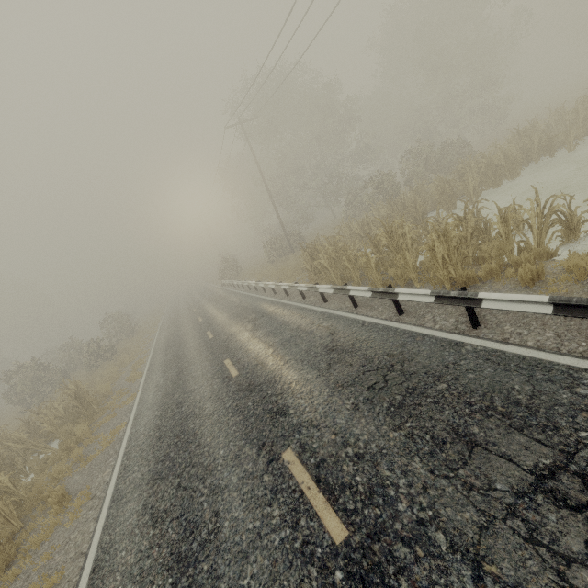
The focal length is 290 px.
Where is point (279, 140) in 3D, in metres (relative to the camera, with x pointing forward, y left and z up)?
(30.56, 1.48, 16.00)

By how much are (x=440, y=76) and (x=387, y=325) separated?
98.8 ft

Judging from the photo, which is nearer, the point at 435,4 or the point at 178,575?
the point at 178,575

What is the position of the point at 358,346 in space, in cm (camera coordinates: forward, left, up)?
(676, -149, -121)

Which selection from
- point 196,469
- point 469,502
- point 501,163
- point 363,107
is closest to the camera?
point 469,502

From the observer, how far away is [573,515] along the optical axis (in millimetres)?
2492

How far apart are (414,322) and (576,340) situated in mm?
2845

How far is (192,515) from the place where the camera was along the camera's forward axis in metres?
4.62

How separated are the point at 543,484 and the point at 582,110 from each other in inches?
828

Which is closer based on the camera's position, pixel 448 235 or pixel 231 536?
pixel 231 536

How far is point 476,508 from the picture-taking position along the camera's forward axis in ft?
9.40

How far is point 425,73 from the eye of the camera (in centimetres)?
2761

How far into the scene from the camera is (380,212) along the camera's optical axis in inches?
701

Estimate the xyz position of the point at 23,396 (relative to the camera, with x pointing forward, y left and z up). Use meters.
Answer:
(21.62, 19.90, -7.53)

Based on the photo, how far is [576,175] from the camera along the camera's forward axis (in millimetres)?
12094

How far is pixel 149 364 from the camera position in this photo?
16.1 meters

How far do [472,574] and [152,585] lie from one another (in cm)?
399

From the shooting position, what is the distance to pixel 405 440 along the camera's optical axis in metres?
3.92

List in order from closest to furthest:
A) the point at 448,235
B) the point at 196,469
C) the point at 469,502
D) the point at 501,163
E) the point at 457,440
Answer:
the point at 469,502 < the point at 457,440 < the point at 196,469 < the point at 448,235 < the point at 501,163

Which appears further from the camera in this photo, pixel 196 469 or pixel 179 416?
pixel 179 416

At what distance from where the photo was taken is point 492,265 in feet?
22.5
